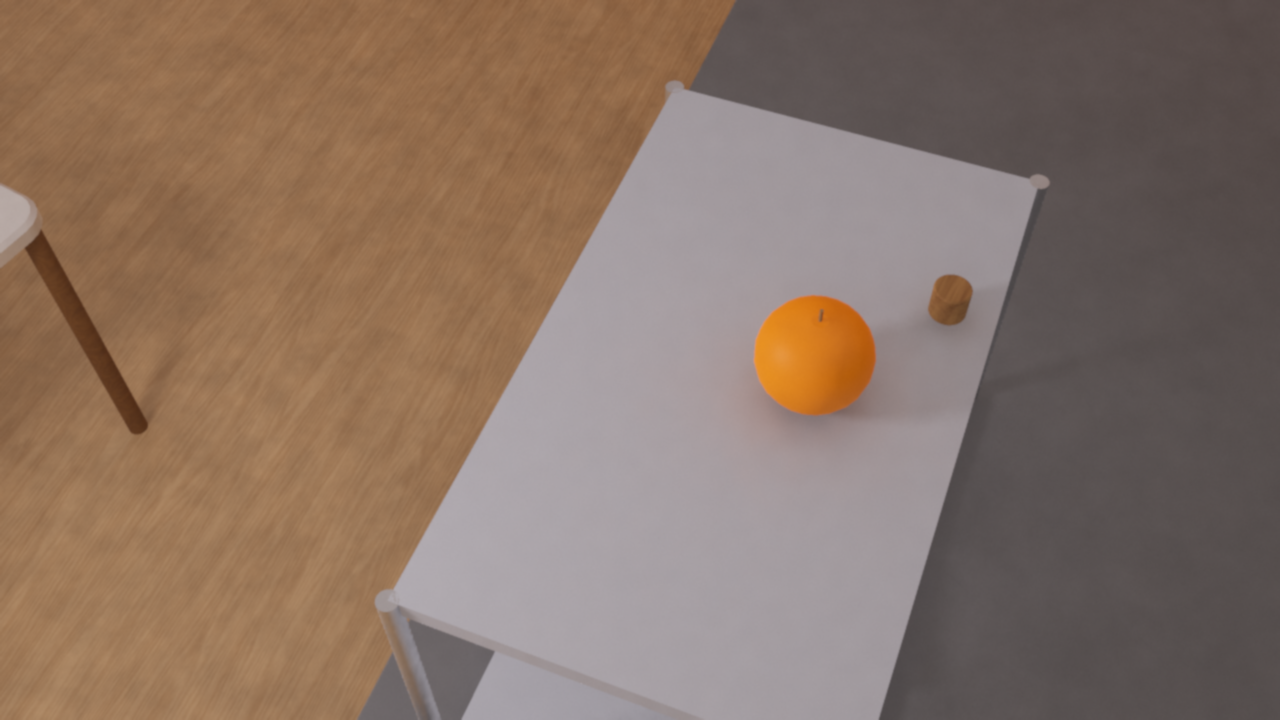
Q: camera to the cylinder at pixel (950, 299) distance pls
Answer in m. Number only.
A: 0.89
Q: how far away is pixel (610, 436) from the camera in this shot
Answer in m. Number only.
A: 0.86
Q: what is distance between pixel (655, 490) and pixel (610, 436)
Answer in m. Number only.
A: 0.05
